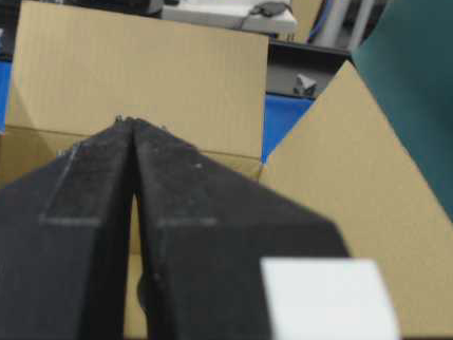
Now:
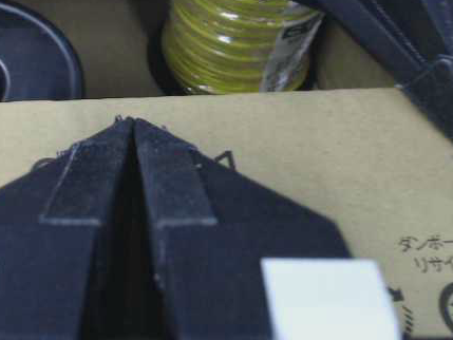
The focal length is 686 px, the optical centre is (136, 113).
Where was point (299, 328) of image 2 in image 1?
on the gripper
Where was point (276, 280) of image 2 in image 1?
on the gripper
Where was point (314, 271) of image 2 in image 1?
on the gripper
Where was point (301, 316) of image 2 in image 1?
on the gripper
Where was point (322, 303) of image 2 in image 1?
on the gripper
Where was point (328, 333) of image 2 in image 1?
on the gripper
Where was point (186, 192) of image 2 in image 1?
on the gripper
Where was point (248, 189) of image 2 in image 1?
on the gripper
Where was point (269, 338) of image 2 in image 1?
on the gripper
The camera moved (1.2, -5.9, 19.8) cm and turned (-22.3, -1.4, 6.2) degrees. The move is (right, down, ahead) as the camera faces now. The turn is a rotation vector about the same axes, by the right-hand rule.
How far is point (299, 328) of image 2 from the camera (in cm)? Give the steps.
Match in image 1: it moves with the camera, so can't triangulate
Depth by eye ≈ 7.3 cm
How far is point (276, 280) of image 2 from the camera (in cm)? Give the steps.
Match in image 1: it moves with the camera, so can't triangulate
Depth by eye ≈ 8.0 cm
